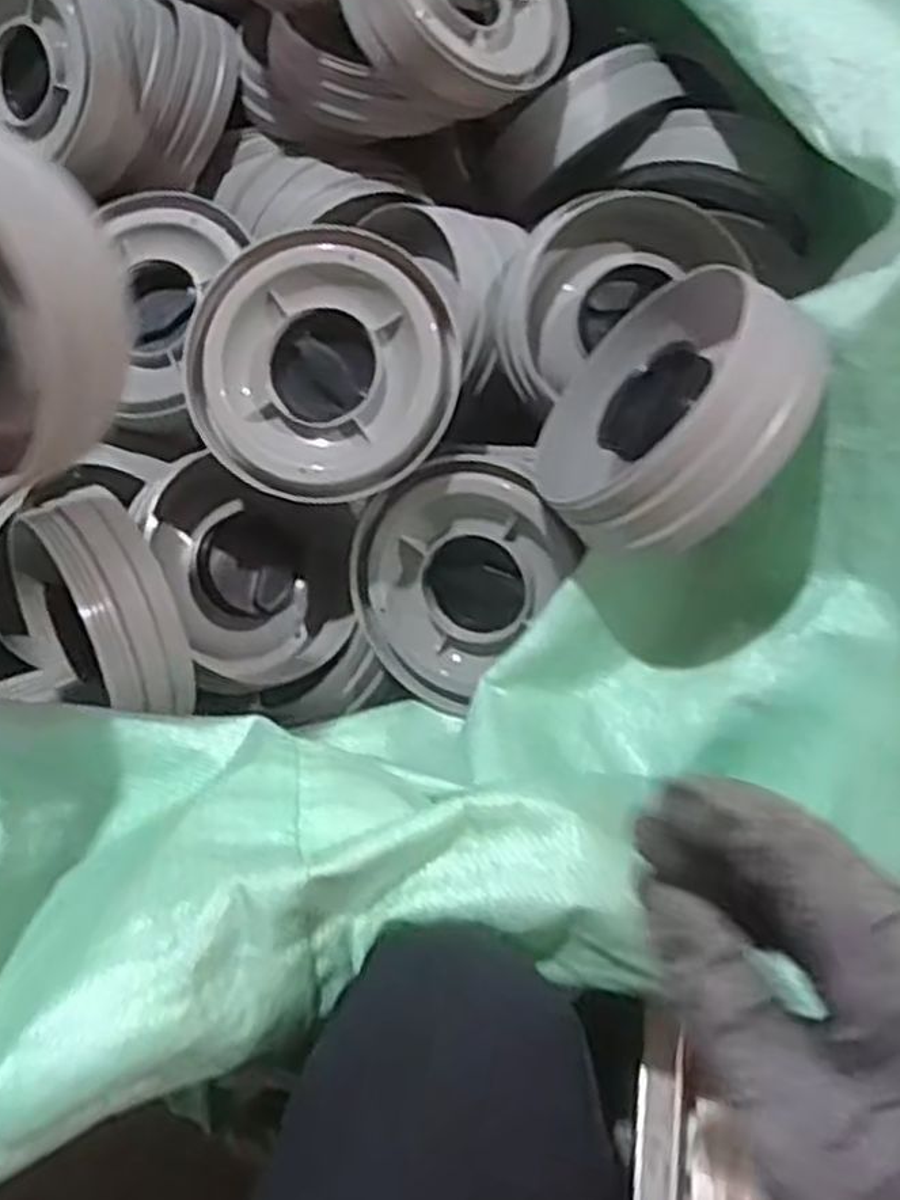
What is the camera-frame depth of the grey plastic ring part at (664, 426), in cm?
54.4
